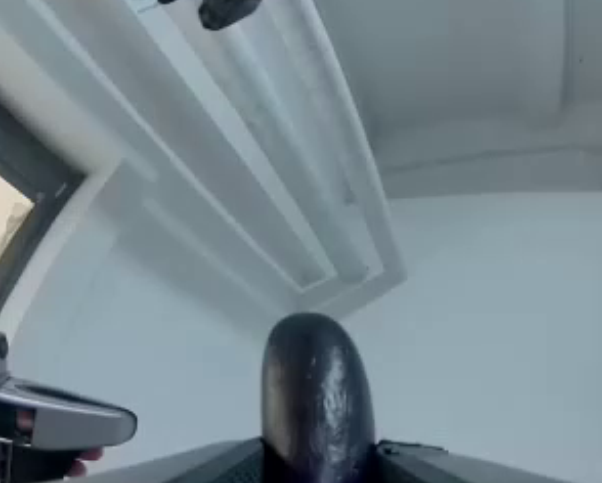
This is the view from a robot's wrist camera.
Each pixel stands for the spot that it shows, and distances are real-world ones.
1. how far away is the spot at pixel (216, 254) from the spot at pixel (383, 342)
Tell me briefly.
~0.85 metres
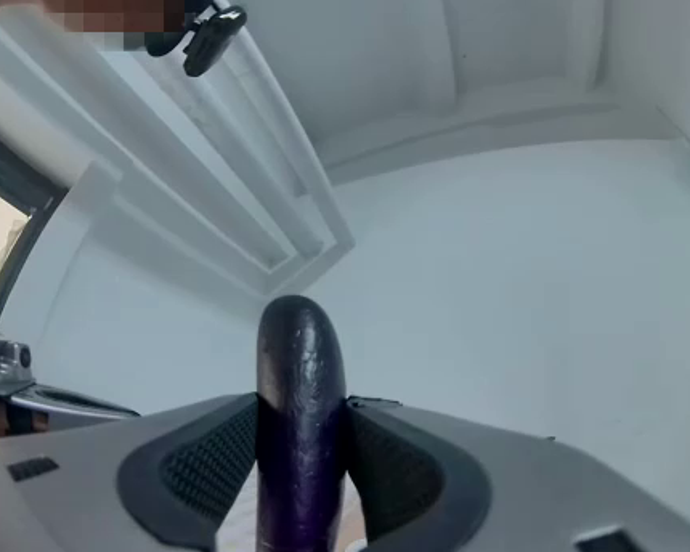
2. how far away is the spot at pixel (480, 302) from the eggplant at pixel (297, 499)
Tell me briefly.
~1.20 metres
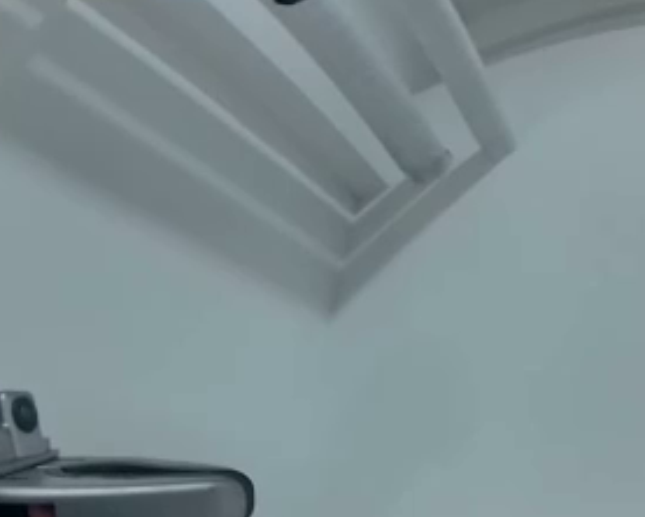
3. how far away is the spot at pixel (431, 268) from the spot at pixel (161, 334)
Tell me briefly.
~0.68 metres
